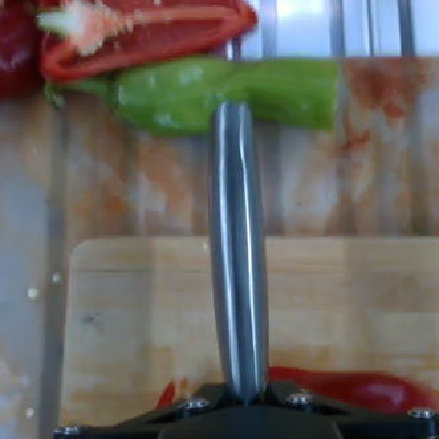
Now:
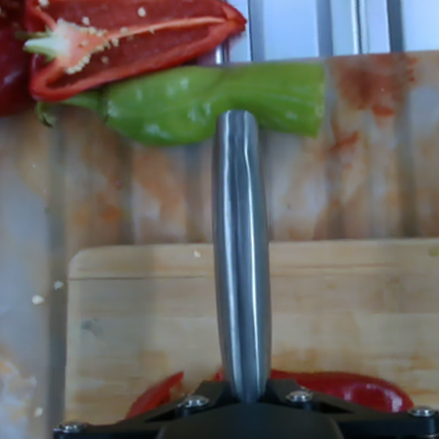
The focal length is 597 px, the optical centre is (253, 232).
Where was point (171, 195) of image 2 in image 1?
[179, 188]
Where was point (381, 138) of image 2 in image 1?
[392, 138]
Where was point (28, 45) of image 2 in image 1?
[40, 22]
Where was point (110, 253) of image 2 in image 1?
[115, 244]
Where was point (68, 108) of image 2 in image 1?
[75, 93]
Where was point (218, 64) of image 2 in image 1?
[229, 58]
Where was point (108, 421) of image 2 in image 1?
[107, 422]
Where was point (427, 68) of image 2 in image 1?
[438, 71]
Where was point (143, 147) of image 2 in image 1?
[150, 138]
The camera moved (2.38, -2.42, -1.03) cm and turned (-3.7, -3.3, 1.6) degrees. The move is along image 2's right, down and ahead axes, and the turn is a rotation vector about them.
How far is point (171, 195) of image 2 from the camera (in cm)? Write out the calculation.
In image 1: (179, 188)
Lens distortion: small
Corrected for the turn = (179, 188) rotated by (3.7, 3.3, -1.6) degrees = (212, 151)
Parallax in y = 151 - 195 = -44 px
Pixels from centre = 151 - 232 = -81 px
Depth = (focal length * move down - pixels from centre * move ahead) / parallax = (597 * (-2.42) - (-81) * (-1.03)) / (-44) = (-1444.74 - 83.43) / (-44) = -1528.17 / (-44) = 34.7 cm
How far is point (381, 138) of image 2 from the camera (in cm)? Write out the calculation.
In image 1: (392, 138)
Lens distortion: small
Corrected for the turn = (392, 138) rotated by (3.7, 3.3, -1.6) degrees = (427, 92)
Parallax in x = 427 - 381 = 46 px
Pixels from centre = 427 - 253 = 174 px
Depth = (focal length * move right - pixels from centre * move ahead) / parallax = (597 * 2.38 - 174 * (-1.03)) / 46 = (1420.86 - (-179.22)) / 46 = 1600.08 / 46 = 34.8 cm
